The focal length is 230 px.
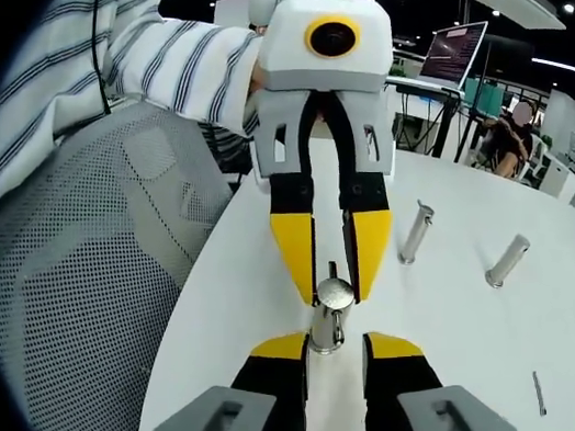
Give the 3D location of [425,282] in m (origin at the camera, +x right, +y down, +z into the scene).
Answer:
(0.128, 0.062, 0.185)

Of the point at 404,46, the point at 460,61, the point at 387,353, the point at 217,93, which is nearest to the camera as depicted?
the point at 387,353

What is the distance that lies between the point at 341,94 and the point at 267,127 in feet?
0.163

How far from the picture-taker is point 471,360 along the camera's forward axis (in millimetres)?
115

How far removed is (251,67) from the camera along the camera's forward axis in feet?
0.546

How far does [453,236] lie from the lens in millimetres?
238

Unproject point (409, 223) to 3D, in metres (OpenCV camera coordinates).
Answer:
(0.150, 0.008, 0.259)

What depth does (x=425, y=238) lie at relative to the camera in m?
0.236

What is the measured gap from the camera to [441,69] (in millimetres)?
481

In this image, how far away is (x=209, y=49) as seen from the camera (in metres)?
0.168

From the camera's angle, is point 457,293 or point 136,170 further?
point 136,170

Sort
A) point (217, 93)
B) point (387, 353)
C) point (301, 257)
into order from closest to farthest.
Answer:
point (387, 353)
point (301, 257)
point (217, 93)

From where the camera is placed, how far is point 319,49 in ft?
0.312

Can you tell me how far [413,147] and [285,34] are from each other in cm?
242.6

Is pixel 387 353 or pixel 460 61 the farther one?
pixel 460 61

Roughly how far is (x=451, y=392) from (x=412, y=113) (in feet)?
6.489

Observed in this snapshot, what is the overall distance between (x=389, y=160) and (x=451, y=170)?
42.3cm

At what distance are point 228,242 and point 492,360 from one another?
0.275 m

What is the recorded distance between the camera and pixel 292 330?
0.511ft

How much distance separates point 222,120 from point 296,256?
15.7 cm

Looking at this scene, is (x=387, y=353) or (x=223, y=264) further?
(x=223, y=264)

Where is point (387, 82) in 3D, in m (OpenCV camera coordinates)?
(0.221, -0.320, 0.448)

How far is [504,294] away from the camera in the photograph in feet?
0.522
